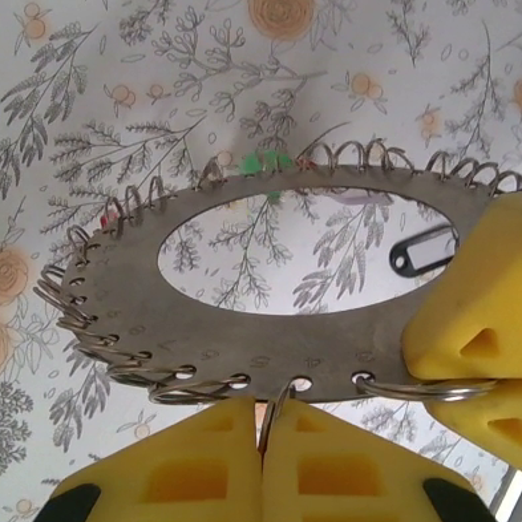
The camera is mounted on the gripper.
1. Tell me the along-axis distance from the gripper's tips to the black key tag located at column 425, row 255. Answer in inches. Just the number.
8.0
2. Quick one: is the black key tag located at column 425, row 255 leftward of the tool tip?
No
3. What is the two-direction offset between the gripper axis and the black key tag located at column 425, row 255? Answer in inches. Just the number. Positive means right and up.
(4.0, -2.9)
